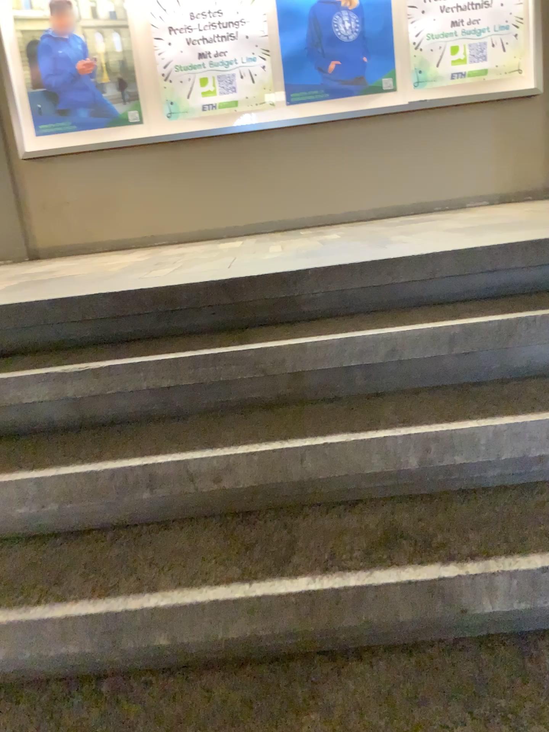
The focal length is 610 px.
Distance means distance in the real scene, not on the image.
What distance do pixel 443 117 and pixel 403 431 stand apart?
402cm

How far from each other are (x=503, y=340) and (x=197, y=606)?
100cm

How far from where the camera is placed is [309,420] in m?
1.48

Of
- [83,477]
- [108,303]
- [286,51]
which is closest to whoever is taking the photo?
[83,477]

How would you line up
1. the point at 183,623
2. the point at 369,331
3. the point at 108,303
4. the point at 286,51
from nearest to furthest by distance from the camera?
the point at 183,623 < the point at 369,331 < the point at 108,303 < the point at 286,51

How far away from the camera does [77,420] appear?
1.63 m

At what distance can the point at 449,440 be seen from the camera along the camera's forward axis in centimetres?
133

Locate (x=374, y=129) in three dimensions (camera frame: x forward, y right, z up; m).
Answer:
(4.68, 0.78, 1.76)

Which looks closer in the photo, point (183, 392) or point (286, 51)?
point (183, 392)

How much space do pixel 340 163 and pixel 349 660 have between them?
13.7 feet

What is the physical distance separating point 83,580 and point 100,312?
863 mm

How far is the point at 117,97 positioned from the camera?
4582mm

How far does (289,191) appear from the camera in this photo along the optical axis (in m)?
4.80

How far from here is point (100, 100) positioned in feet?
14.9

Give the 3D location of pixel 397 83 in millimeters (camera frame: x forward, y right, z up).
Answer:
(4555, 932, 2062)

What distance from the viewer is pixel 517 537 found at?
3.89 feet

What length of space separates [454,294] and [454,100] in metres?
3.27

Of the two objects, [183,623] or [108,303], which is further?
[108,303]

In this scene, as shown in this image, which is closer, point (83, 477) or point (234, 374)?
point (83, 477)

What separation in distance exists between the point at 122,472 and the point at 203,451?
18cm

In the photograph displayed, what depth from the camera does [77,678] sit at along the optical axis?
3.85 ft

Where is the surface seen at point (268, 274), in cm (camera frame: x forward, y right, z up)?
(186, -1, 26)

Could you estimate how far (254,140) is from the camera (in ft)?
15.4
